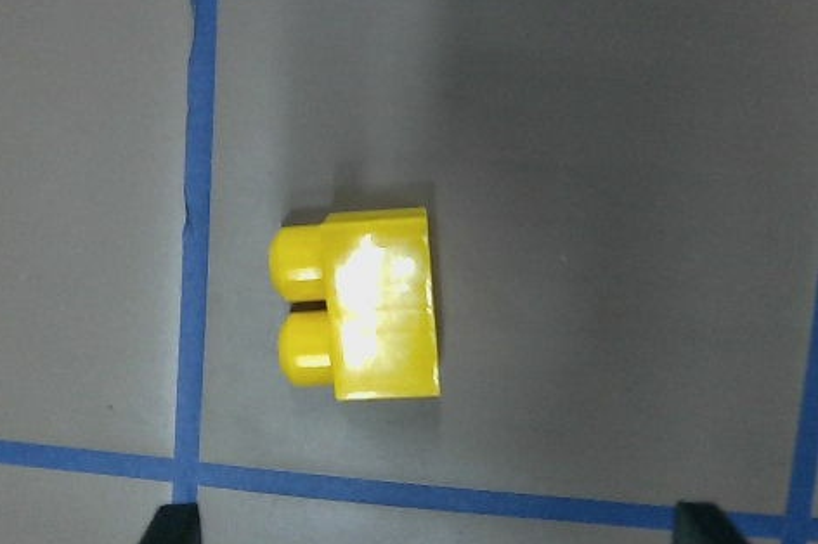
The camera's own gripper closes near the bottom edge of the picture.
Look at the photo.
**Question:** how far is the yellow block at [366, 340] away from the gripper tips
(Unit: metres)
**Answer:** 0.120

